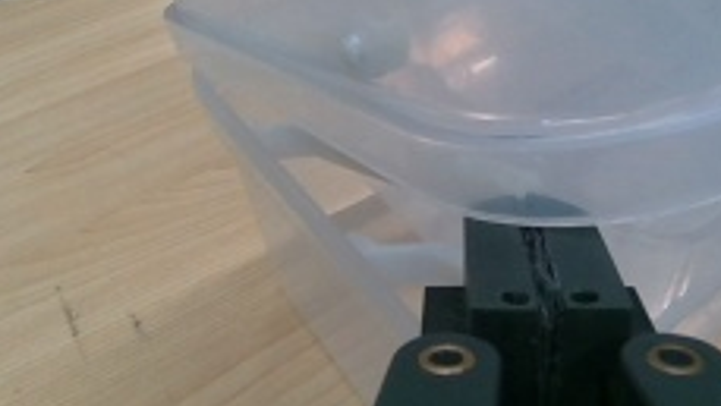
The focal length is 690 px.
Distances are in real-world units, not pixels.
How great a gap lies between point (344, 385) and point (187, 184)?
135 millimetres

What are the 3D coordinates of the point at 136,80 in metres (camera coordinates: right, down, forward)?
(-0.121, -0.068, 0.396)

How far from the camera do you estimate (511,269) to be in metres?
0.088

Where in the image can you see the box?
(662,70)

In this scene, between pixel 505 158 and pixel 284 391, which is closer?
pixel 505 158

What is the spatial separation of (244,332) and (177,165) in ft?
0.353

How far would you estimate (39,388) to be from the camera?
10.40 inches

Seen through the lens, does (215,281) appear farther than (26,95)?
No

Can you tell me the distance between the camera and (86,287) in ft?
0.970

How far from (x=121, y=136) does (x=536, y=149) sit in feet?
0.988

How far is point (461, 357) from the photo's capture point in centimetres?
7.3

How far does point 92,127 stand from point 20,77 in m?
0.071

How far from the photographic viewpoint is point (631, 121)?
3.95 inches

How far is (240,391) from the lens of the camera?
253 mm

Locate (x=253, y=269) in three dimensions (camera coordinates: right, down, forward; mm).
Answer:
(-43, 28, 293)

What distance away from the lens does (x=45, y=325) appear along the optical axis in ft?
0.933

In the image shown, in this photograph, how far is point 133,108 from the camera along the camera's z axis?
14.89 inches

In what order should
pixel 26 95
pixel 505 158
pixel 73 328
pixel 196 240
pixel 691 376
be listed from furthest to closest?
pixel 26 95 → pixel 196 240 → pixel 73 328 → pixel 505 158 → pixel 691 376
